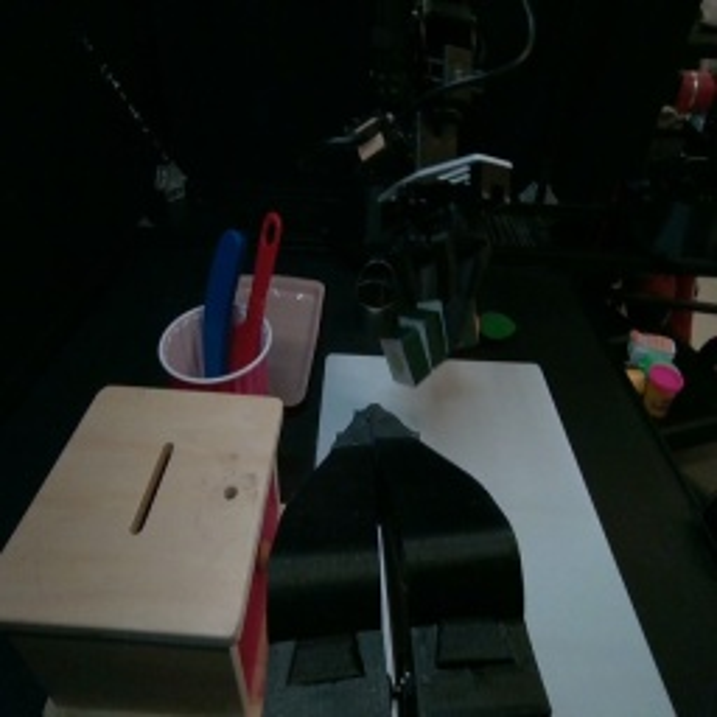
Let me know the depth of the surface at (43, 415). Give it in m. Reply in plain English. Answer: The camera sees the surface at (43, 415) at a depth of 0.451 m.
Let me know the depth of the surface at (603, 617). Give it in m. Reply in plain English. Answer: The camera sees the surface at (603, 617) at a depth of 0.325 m.
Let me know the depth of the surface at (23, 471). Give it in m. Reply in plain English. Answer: The camera sees the surface at (23, 471) at a depth of 0.405 m.
